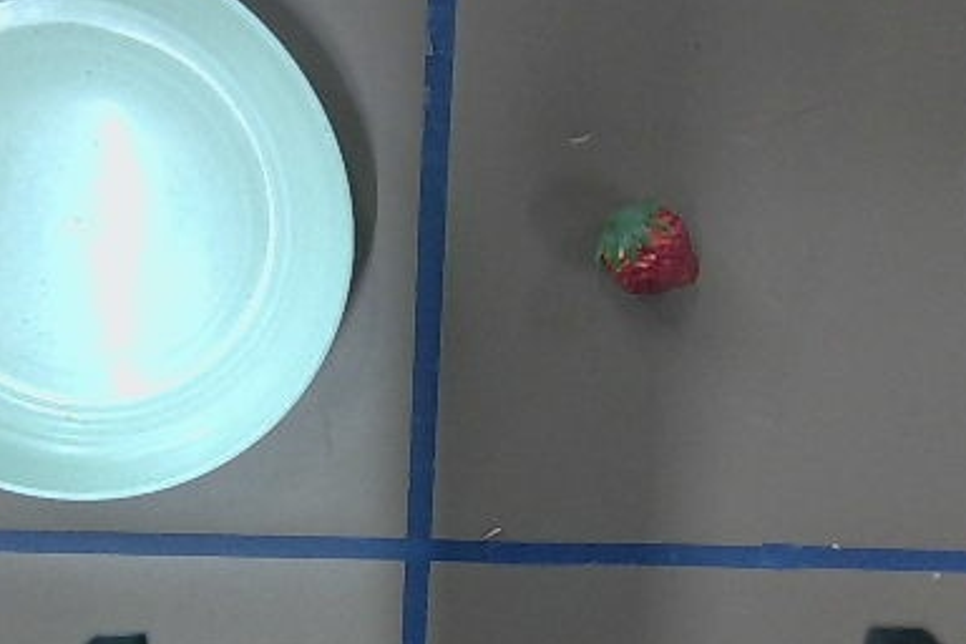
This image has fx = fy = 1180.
**Question:** Hey, how wide's the strawberry at [647, 252]?
**Answer:** about 3.4 cm

**Question:** How far is the plate at [61, 232] from the strawberry at [647, 252]?
**Answer:** about 20.7 cm

**Question:** What depth does the camera see the plate at [61, 232] at?
**Answer:** about 42.1 cm

